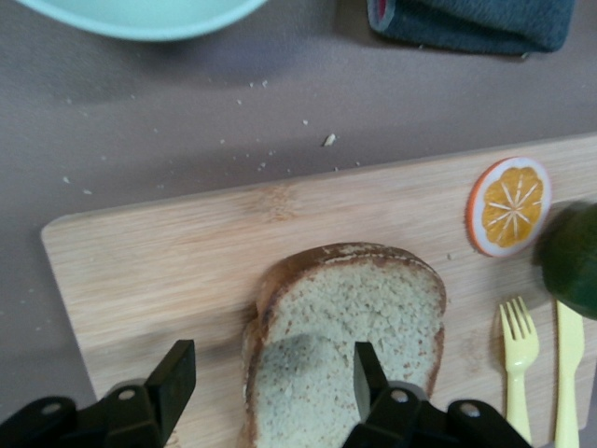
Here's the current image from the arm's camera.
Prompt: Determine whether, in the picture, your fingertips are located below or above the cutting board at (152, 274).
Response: below

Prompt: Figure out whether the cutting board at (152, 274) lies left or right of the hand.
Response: left

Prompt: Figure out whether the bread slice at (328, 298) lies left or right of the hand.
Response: right

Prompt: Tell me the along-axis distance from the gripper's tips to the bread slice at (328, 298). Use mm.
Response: approx. 10 mm

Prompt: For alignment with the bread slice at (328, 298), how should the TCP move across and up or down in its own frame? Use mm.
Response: right: 24 mm, then up: 25 mm

